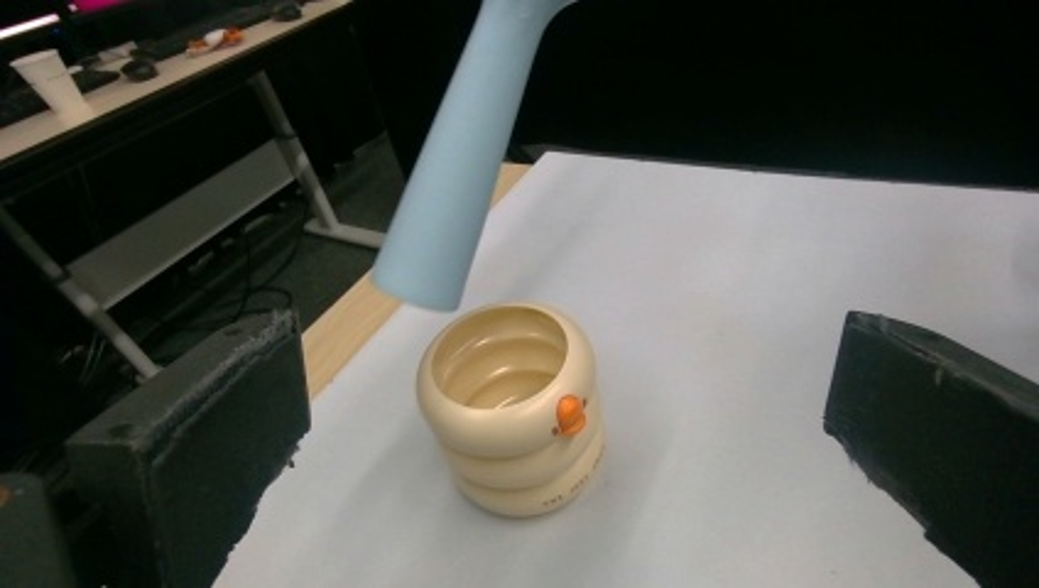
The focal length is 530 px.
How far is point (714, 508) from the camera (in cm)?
30.9
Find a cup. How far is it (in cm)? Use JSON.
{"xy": [506, 368], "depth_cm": 35.1}
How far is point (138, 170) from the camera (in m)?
1.51
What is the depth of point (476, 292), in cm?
49.6
